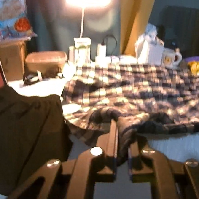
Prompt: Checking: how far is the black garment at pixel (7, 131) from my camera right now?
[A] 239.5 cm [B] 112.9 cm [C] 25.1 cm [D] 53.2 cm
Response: [C] 25.1 cm

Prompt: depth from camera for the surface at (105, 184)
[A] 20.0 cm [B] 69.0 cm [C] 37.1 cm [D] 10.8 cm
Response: [A] 20.0 cm

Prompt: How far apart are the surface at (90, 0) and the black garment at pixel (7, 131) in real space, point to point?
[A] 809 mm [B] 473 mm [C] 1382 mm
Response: [B] 473 mm

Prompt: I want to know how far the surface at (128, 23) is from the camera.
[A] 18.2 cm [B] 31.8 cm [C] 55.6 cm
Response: [C] 55.6 cm

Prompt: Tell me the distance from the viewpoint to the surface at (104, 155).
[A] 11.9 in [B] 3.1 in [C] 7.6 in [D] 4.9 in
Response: [B] 3.1 in

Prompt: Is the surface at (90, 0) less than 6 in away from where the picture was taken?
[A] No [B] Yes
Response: [A] No

